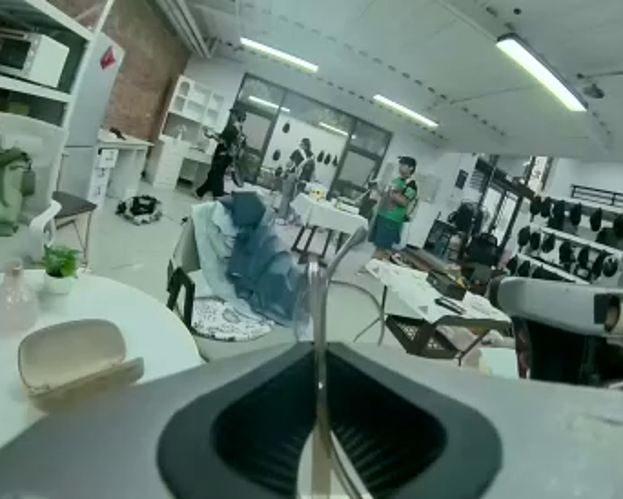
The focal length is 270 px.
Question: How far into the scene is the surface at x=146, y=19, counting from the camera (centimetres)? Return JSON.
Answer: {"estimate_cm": 234.5}

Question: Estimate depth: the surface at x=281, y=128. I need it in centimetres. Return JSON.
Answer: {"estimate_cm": 420.7}

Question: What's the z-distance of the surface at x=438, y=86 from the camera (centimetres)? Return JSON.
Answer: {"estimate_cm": 316.2}

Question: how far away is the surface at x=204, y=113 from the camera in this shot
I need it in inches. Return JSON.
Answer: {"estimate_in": 163.9}

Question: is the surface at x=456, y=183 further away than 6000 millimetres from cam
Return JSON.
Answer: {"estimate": false}

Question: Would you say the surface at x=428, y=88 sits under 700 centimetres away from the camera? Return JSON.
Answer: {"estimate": true}

